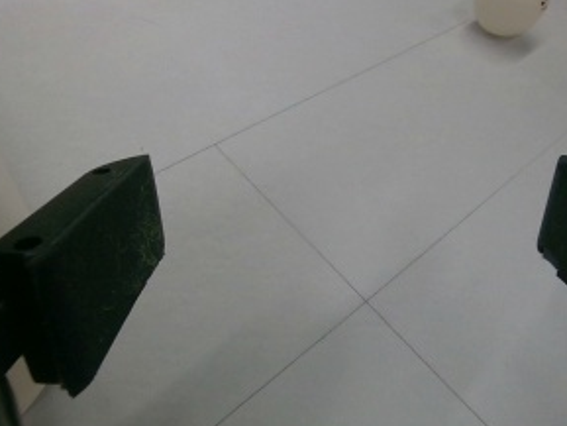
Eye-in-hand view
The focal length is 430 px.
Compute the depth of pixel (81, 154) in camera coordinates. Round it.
About 7 inches
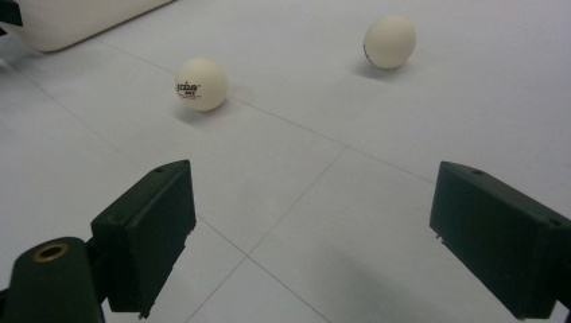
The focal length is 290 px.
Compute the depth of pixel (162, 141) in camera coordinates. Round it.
About 8 inches
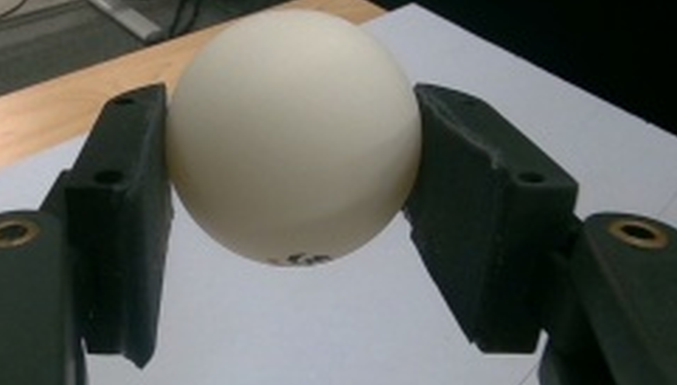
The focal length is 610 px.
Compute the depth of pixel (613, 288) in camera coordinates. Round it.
About 3 inches
